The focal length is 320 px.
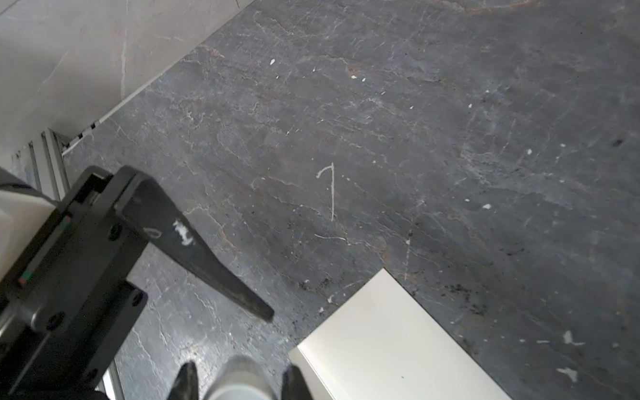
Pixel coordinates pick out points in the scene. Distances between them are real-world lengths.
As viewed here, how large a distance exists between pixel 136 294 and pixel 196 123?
1.143ft

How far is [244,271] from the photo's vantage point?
355 mm

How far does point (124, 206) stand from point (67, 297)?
43 mm

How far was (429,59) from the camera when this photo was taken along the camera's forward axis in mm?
444

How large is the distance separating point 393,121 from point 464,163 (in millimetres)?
87

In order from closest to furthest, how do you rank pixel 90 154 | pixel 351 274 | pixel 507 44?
pixel 351 274 < pixel 507 44 < pixel 90 154

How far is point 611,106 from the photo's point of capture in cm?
38.4

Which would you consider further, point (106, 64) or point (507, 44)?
point (106, 64)

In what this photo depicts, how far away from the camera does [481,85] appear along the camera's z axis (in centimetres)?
41.6

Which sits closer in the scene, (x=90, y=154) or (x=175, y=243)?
(x=175, y=243)

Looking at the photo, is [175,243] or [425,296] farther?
[425,296]

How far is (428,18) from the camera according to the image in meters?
0.47

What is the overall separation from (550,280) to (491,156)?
0.388ft

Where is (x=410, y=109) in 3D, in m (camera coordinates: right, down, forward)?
(0.100, -0.100, 0.415)

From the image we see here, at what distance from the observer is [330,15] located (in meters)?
0.51

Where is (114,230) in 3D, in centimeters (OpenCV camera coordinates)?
(-9.6, 1.4, 13.4)

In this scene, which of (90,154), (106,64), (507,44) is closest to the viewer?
(507,44)

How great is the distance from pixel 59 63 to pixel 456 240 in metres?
0.64

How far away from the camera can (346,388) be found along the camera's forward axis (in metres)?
0.30

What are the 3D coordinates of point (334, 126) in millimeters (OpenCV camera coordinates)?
(13, -87, 422)

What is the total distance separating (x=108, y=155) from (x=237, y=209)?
0.860ft

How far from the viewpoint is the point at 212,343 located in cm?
32.5

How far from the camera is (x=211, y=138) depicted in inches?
17.46
